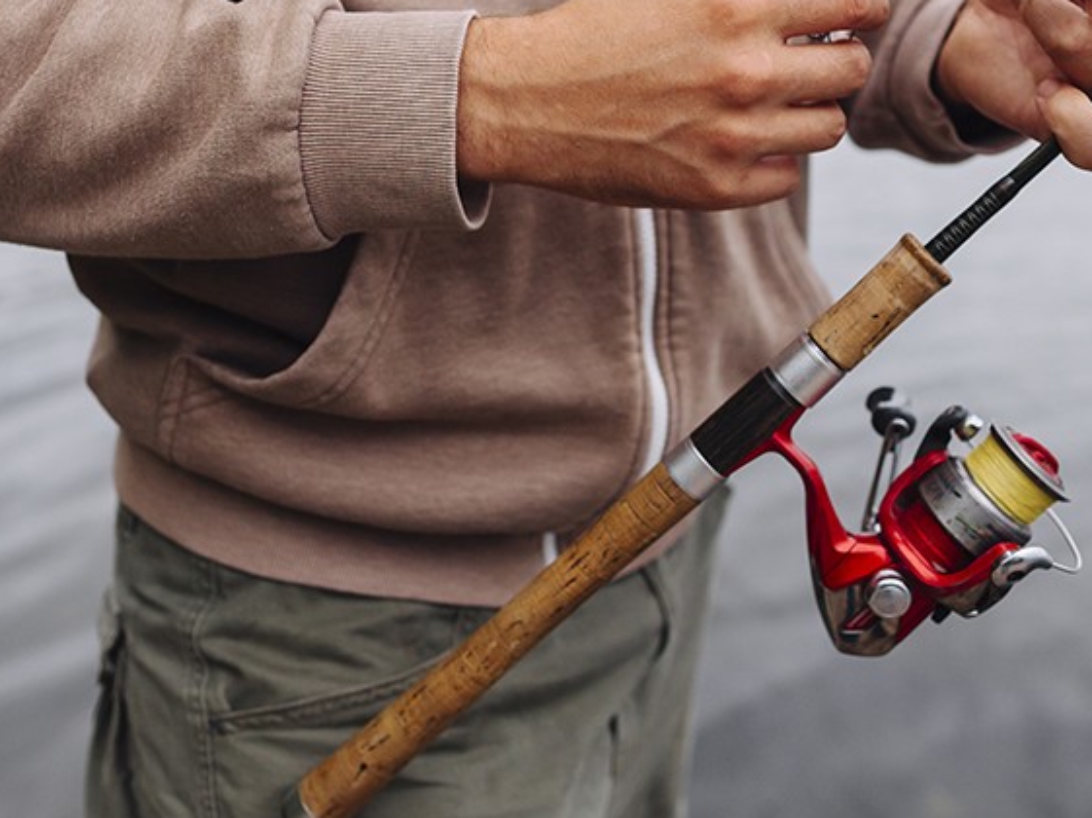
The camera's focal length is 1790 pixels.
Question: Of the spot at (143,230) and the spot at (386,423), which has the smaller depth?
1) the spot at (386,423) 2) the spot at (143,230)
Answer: 2) the spot at (143,230)

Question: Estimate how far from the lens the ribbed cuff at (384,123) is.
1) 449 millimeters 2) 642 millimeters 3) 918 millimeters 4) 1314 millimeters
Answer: 2) 642 millimeters

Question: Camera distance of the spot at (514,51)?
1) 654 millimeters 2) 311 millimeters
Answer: 1) 654 millimeters

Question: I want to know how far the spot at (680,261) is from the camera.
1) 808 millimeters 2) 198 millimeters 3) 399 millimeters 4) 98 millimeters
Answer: 1) 808 millimeters

